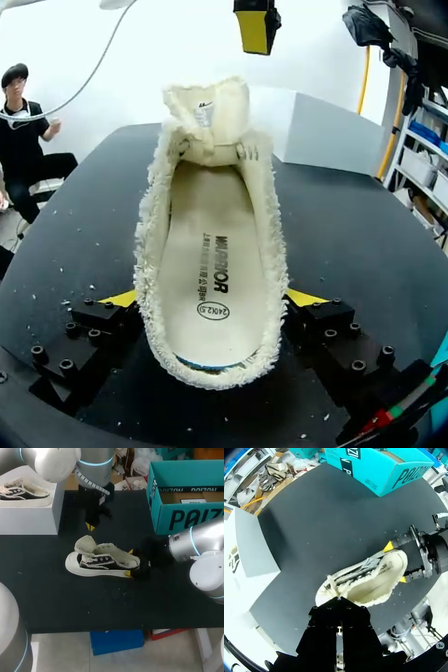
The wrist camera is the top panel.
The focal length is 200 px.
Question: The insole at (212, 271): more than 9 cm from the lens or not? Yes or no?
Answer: yes

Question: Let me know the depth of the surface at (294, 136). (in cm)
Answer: 32.7 cm

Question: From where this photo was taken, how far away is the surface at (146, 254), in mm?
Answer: 91 mm

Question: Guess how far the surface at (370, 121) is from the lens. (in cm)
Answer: 31.4 cm

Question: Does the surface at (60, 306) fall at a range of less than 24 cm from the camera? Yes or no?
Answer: yes

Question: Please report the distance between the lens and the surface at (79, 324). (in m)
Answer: 0.061 m

